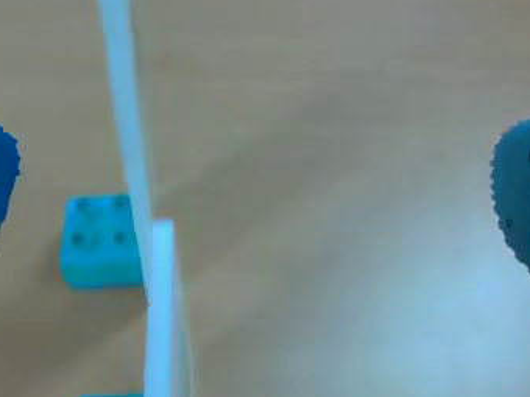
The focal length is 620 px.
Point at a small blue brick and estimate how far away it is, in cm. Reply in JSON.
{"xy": [100, 254], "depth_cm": 24.2}
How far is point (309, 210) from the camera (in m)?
0.282
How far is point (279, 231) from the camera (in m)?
0.274
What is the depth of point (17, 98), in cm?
33.5
